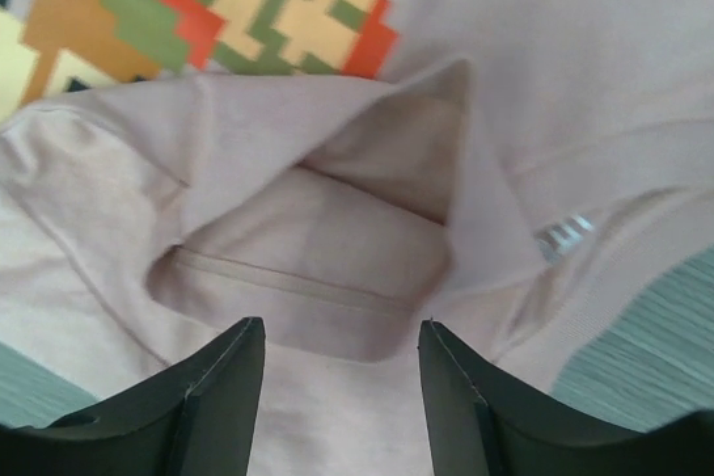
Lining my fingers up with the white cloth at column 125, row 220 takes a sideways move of 3.3 in to the left.
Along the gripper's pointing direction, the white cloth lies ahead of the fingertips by 2.2 in.
